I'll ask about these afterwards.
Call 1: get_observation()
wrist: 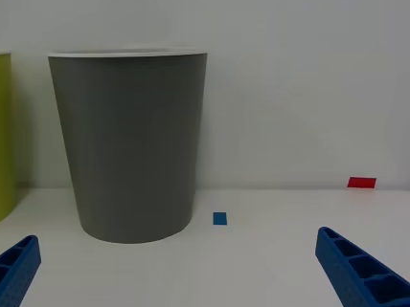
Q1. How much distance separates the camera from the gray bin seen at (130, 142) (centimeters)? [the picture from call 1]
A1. 41.3cm.

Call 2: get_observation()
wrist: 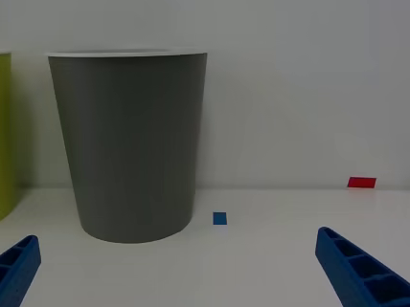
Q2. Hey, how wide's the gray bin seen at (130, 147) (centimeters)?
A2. 16.3cm.

